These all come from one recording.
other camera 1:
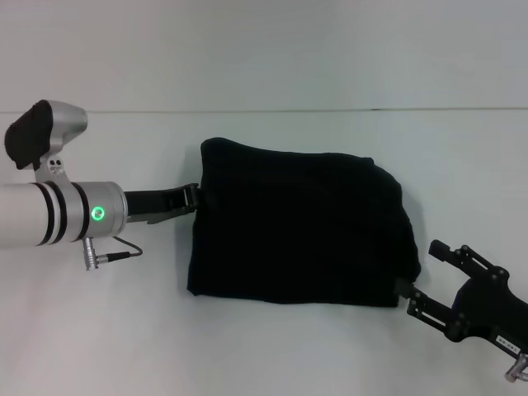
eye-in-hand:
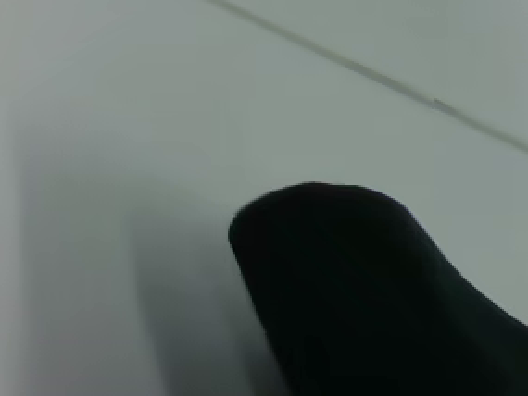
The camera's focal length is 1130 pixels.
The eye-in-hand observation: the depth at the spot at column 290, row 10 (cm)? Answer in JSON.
{"estimate_cm": 36.2}
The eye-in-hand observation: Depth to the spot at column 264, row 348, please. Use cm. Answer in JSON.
{"estimate_cm": 26.4}
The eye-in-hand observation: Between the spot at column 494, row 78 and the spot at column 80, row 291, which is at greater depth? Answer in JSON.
{"estimate": "spot at column 494, row 78"}
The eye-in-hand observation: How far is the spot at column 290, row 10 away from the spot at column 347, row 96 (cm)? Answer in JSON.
{"estimate_cm": 3.4}
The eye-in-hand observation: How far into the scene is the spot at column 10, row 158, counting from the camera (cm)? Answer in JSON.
{"estimate_cm": 23.9}
